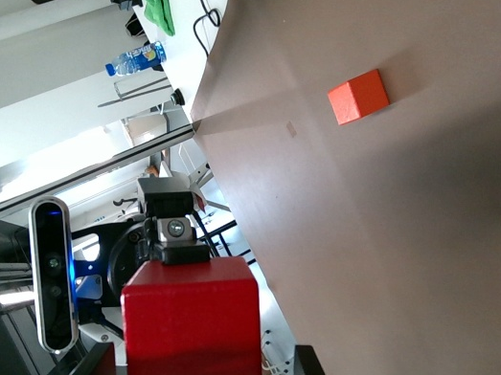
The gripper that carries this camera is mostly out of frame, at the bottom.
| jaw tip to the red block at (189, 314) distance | 3 cm |
